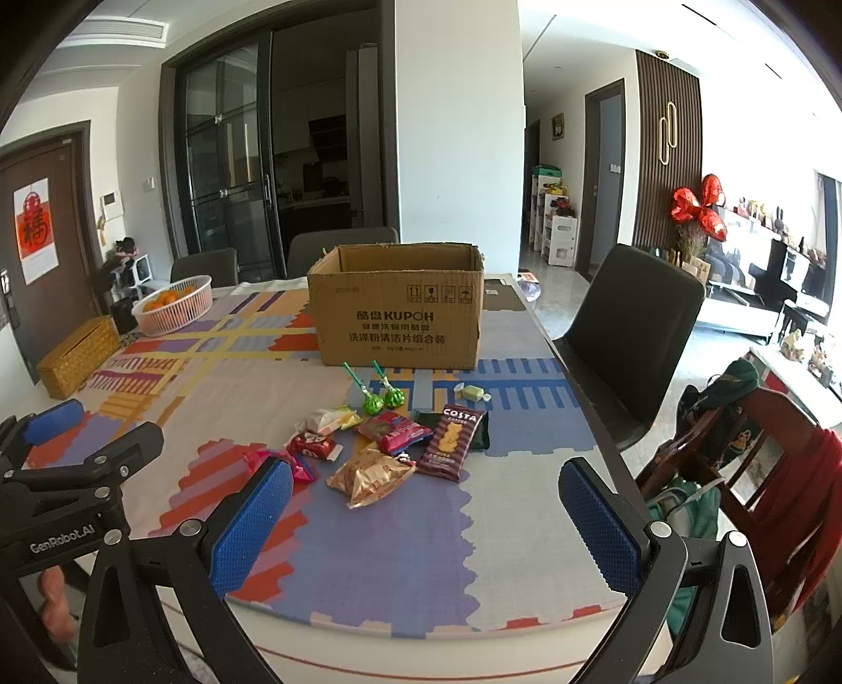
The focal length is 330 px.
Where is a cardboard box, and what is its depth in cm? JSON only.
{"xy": [396, 305], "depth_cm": 41.3}
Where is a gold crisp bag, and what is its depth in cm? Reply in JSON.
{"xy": [369, 476], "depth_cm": 26.7}
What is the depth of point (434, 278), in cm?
38.6
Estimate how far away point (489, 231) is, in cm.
148.4
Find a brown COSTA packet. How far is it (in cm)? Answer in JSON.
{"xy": [442, 459], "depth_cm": 31.4}
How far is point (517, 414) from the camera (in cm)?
38.5
